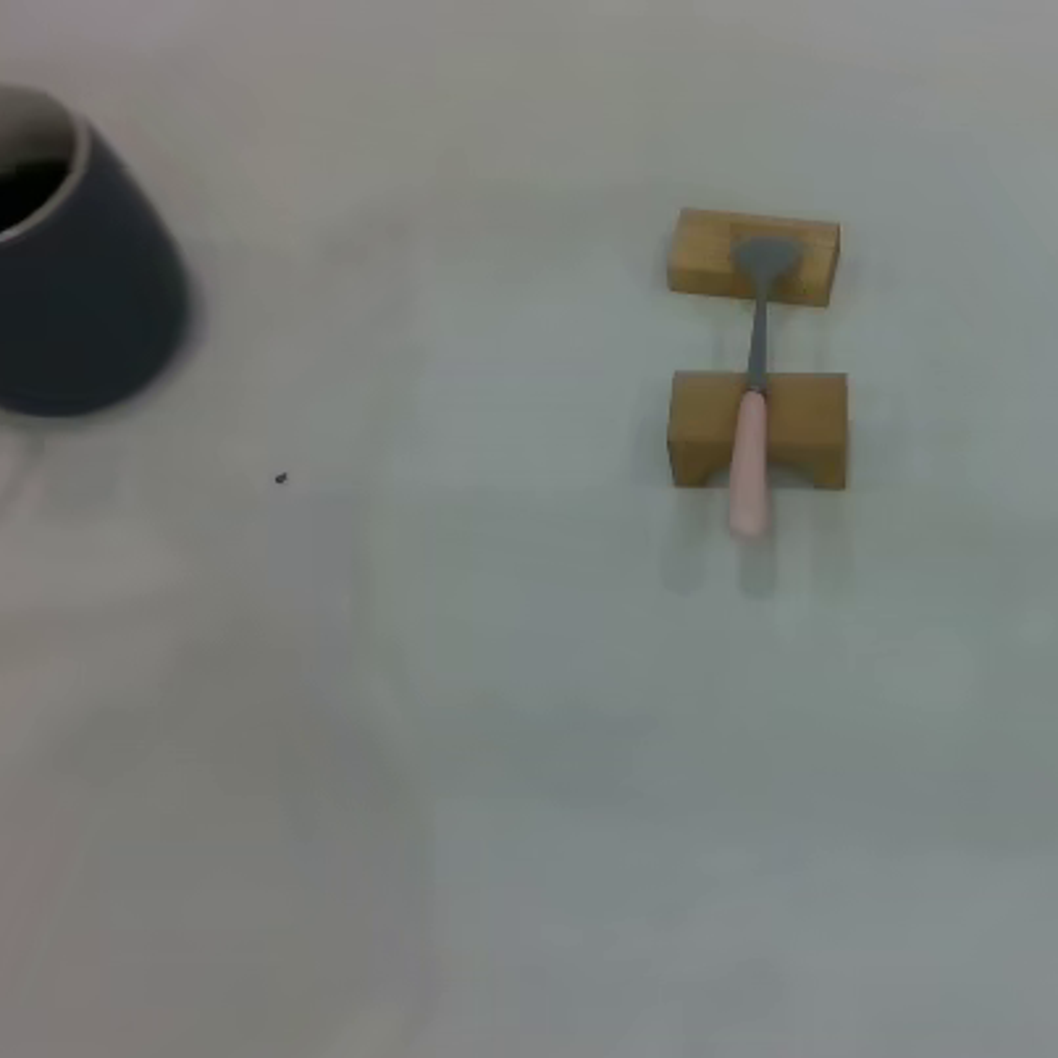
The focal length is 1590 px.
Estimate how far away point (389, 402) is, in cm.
57.1
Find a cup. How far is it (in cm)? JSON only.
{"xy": [51, 250], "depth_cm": 50.2}
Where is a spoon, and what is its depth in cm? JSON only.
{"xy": [749, 418], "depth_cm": 52.6}
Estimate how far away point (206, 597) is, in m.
0.54
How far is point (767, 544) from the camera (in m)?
0.54
